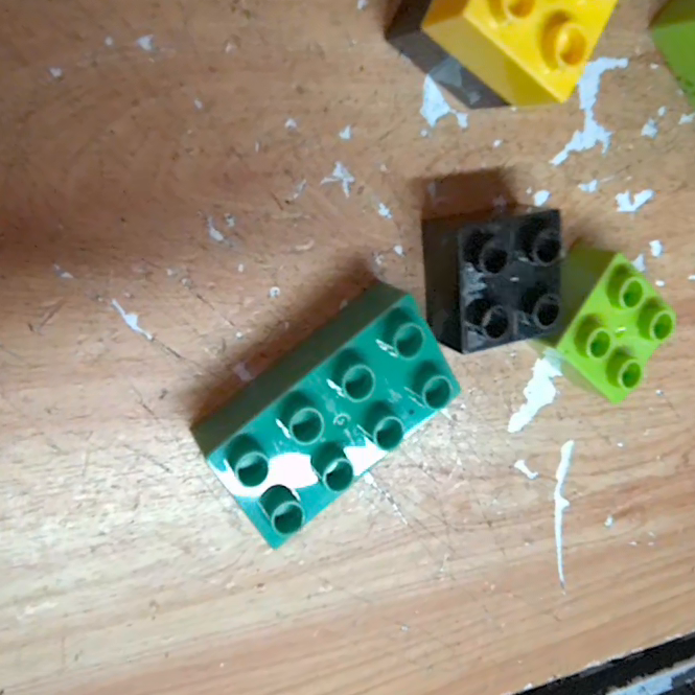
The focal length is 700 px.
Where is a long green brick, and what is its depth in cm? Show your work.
Position in the image: (328, 411)
Edges: (230, 491), (429, 333)
Span in the image = √((429 - 230)² + (491 - 333)²) = 254 px
True span ≈ 6.1 cm
Depth = focal length · true span / span in the image = 700 · 6.1 / 254 = 16.8 cm
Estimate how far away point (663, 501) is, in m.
0.259
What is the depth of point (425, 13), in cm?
16.0
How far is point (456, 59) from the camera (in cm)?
16.5
